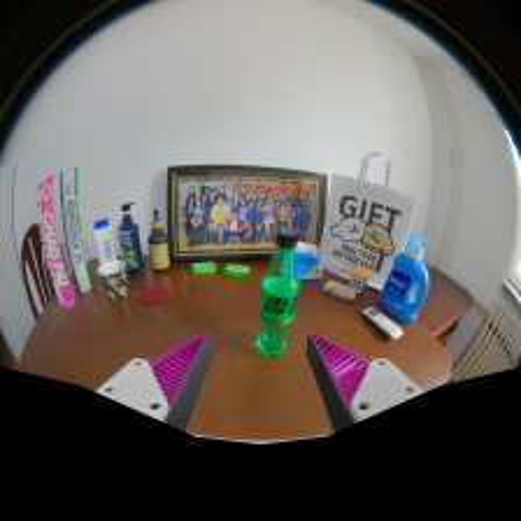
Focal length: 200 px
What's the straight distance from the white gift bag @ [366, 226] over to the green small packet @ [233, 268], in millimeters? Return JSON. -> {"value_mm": 462}
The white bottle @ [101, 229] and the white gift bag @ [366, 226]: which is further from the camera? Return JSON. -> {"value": "white gift bag"}
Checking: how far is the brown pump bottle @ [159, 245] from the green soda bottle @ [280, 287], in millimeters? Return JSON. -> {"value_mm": 471}
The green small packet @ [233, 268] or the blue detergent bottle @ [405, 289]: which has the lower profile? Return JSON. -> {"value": "green small packet"}
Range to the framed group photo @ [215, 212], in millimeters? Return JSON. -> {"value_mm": 706}
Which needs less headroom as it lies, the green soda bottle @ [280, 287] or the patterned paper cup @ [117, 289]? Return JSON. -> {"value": "patterned paper cup"}
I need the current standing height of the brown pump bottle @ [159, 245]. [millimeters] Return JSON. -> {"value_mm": 195}
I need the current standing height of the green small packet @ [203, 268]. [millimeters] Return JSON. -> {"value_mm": 24}
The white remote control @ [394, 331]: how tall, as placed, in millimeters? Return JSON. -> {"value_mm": 24}
